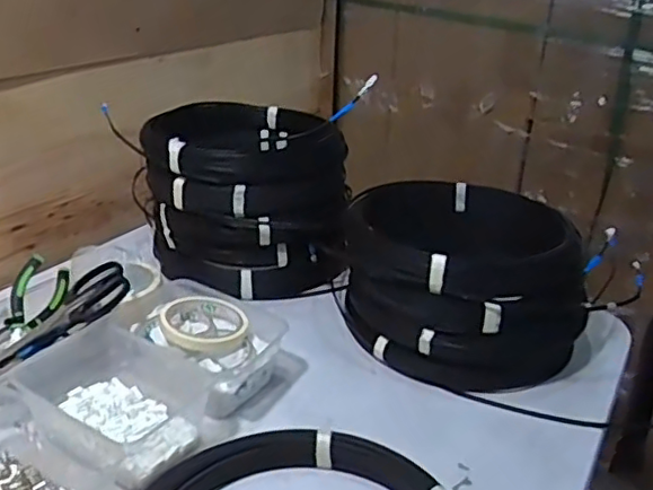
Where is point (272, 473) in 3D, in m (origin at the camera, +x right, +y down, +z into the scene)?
(-0.051, 0.216, 0.626)

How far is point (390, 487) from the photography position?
1.957ft

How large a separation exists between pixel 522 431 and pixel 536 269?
227 mm

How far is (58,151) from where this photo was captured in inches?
41.55

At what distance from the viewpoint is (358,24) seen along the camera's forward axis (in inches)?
61.48

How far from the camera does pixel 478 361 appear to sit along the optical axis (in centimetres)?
70.9

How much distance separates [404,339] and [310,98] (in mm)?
1033

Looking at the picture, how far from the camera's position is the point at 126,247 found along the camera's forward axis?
0.84m

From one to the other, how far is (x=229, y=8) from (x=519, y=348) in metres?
1.21

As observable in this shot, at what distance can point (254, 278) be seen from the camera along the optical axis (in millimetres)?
896

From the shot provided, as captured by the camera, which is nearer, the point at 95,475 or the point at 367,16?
the point at 95,475

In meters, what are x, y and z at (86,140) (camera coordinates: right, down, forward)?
(-0.393, -0.171, 1.089)

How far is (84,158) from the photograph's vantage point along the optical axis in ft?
3.60

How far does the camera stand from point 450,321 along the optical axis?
0.70 metres

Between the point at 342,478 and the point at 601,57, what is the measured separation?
3.411 feet

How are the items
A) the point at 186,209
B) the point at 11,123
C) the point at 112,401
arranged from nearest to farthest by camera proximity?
the point at 112,401 → the point at 186,209 → the point at 11,123

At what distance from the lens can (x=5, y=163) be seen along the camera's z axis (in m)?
0.99

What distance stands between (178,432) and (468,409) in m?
0.30

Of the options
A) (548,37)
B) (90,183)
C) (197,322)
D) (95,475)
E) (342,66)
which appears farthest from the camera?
(342,66)

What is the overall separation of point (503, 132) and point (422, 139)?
0.19 m

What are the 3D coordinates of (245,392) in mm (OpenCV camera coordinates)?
(-85, 154, 695)

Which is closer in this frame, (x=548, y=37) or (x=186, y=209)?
(x=186, y=209)
